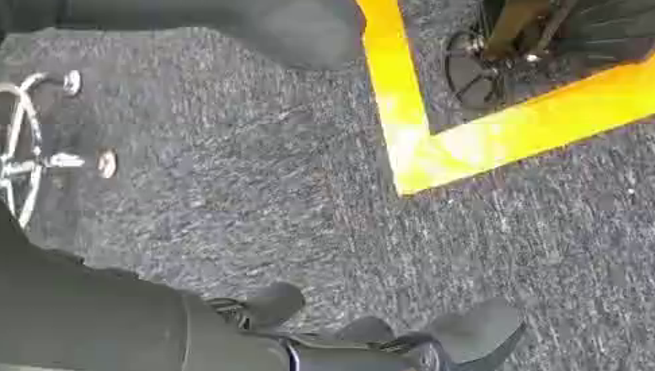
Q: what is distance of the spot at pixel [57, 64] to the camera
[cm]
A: 108.8
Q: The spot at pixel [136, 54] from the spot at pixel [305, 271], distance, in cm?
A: 48.7
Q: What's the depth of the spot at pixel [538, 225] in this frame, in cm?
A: 58.9
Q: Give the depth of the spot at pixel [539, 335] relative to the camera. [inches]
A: 22.8
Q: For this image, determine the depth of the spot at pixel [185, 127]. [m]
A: 0.893
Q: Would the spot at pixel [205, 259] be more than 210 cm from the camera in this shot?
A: nope
